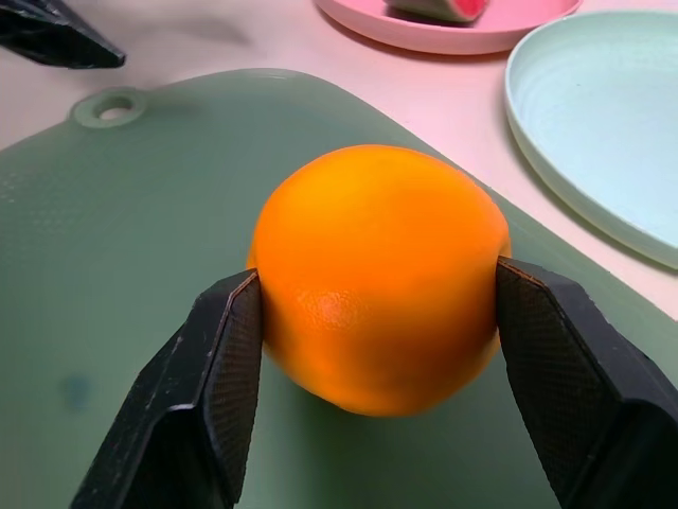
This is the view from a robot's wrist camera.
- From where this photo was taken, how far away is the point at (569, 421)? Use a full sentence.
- From the look of it, the point at (569, 421) is 0.066 meters from the camera.
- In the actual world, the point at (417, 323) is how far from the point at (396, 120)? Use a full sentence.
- As the crow flies, the point at (417, 323) to the point at (396, 120) is 0.160 meters.
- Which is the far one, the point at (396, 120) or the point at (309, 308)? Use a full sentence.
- Measured from the camera, the farther of the point at (396, 120) and the point at (309, 308) is the point at (396, 120).
